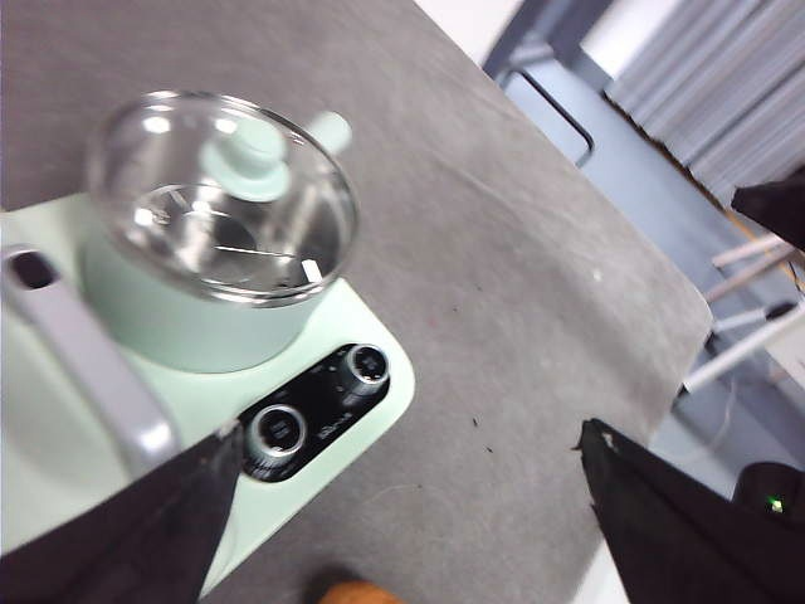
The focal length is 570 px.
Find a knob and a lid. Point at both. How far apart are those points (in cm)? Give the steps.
Knob: pixel (278, 428), depth ≈ 34.9 cm
Lid: pixel (247, 198), depth ≈ 32.0 cm
Offset across the image ≈ 13.6 cm
Depth offset = 34.9 - 32.0 = 2.9 cm
Distance = sqrt(offset across the image^2 + depth offset^2) = sqrt(13.6^2 + 2.9^2) = 13.9 cm
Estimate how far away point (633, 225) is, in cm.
88.6
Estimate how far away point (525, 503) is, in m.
0.498
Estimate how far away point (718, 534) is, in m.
0.078
